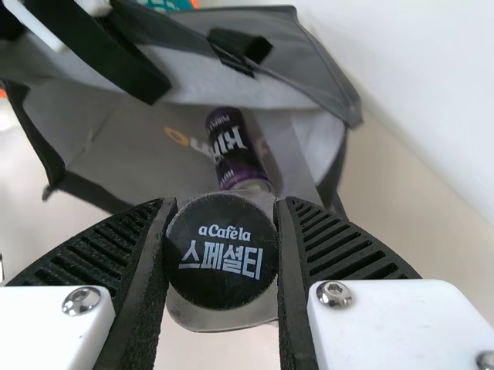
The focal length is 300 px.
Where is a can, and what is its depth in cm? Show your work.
Location: (239, 166)
Endpoints: (214, 162), (254, 146)
Size in pixels = sqrt((254 - 214)**2 + (162 - 146)**2) = 43 px
Actual size ~ 5.0 cm
Distance = focal length * actual size / size in pixels = 300 * 5.0 / 43 = 34.9 cm
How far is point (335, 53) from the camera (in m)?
0.485
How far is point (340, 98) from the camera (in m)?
0.207
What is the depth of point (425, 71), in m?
0.357
